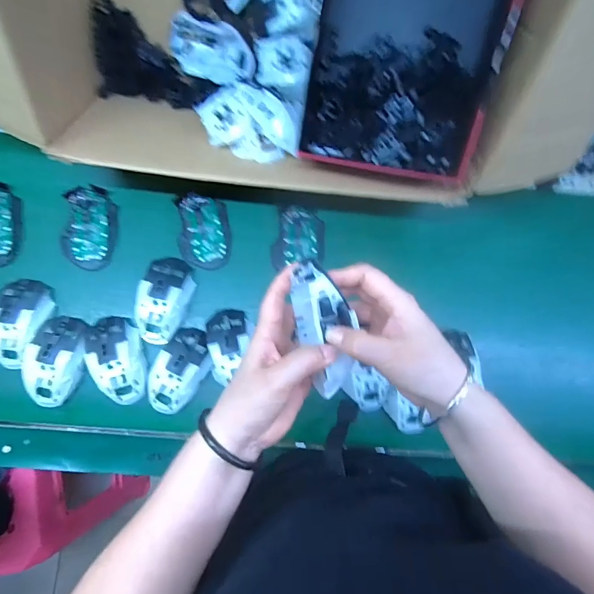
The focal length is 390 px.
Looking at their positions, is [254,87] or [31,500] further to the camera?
[31,500]

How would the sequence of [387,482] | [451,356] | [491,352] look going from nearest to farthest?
1. [451,356]
2. [387,482]
3. [491,352]

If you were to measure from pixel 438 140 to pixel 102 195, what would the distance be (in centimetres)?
45.5

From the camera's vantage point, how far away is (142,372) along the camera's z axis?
1.671 ft

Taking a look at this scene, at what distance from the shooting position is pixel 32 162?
2.061 ft

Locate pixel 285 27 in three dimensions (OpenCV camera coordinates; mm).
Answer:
(-14, -333, 478)

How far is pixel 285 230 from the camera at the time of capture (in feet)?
1.841

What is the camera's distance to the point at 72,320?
51.8 centimetres

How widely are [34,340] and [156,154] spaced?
29.0 centimetres

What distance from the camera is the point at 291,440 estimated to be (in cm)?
53.4

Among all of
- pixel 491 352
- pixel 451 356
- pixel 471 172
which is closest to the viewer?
pixel 451 356

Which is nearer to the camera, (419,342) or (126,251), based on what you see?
(419,342)

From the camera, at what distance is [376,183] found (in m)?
0.512

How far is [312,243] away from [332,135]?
15.2 centimetres

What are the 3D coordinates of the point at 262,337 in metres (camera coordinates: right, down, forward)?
(-0.027, 0.032, 0.306)

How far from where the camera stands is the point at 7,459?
0.501 meters

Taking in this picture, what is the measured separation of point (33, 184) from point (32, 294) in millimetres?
232

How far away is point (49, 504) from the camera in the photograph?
31.43 inches

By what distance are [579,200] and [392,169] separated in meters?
0.351

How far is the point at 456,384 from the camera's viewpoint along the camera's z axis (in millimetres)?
280

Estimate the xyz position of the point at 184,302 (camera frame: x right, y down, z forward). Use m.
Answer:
(-0.155, 0.008, 0.535)

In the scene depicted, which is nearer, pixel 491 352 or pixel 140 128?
pixel 140 128

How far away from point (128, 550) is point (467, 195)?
482mm
